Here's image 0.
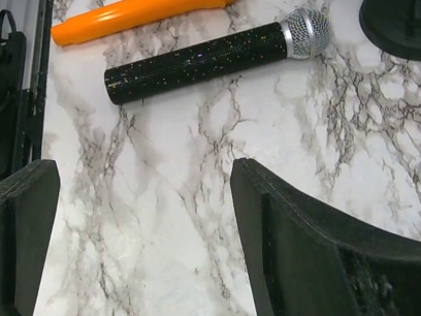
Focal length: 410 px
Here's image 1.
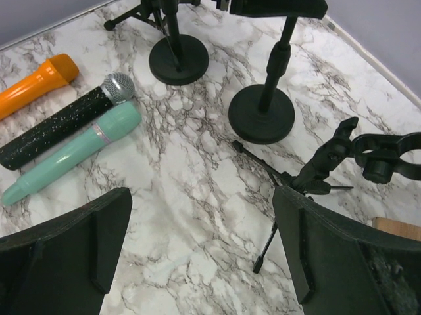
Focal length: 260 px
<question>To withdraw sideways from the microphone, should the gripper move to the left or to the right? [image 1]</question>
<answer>Right.</answer>
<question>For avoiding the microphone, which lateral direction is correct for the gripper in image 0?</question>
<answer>Left.</answer>
